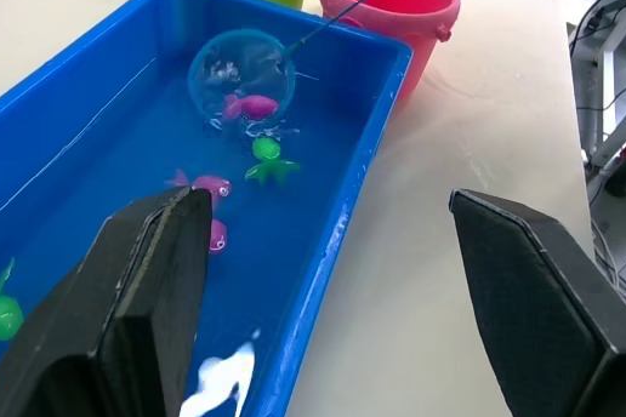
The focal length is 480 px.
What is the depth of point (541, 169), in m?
0.41
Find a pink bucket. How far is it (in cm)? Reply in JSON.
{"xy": [420, 16], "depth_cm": 35.0}
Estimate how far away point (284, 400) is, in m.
0.17
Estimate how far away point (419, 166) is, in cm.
38.5
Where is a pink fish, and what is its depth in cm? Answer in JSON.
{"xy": [255, 107], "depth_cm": 33.7}
